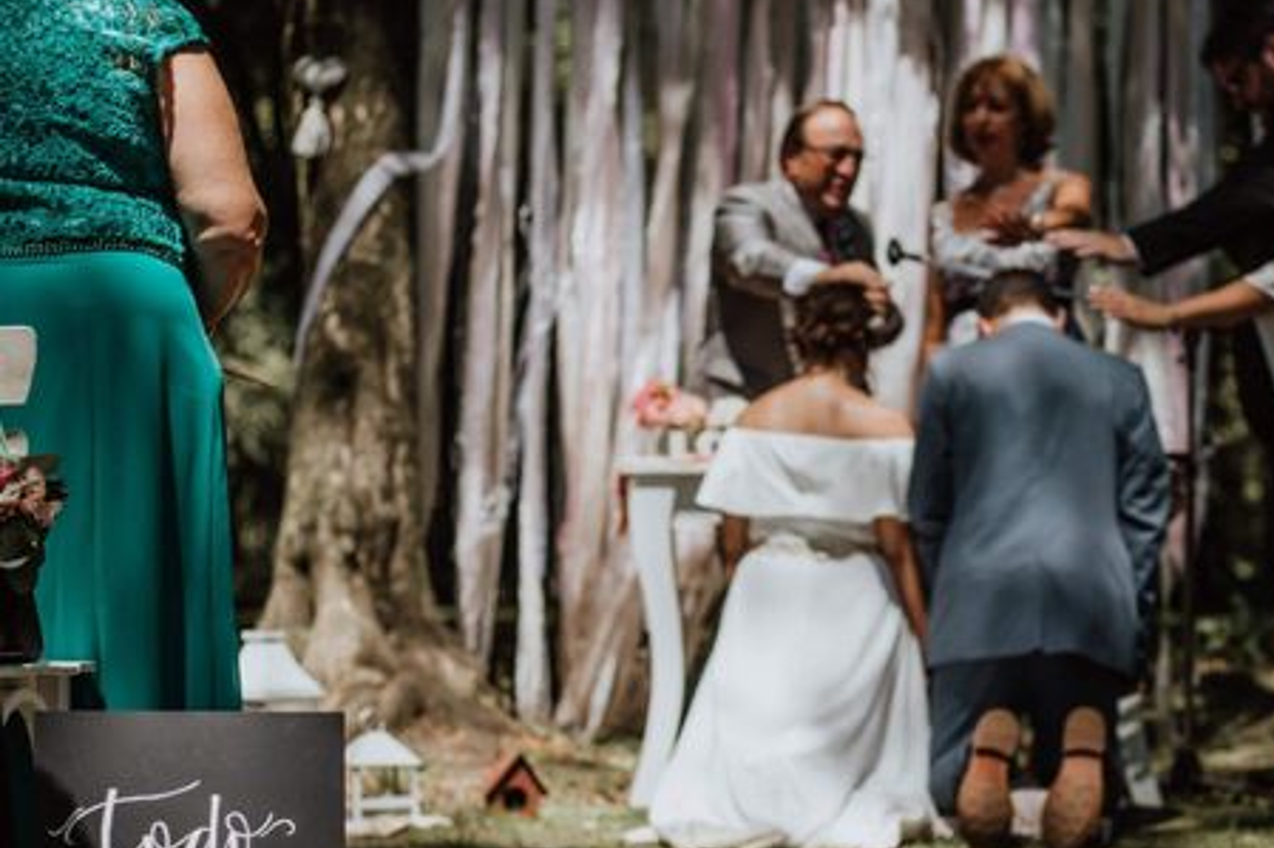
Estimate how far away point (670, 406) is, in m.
6.629
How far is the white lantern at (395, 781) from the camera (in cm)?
594.1
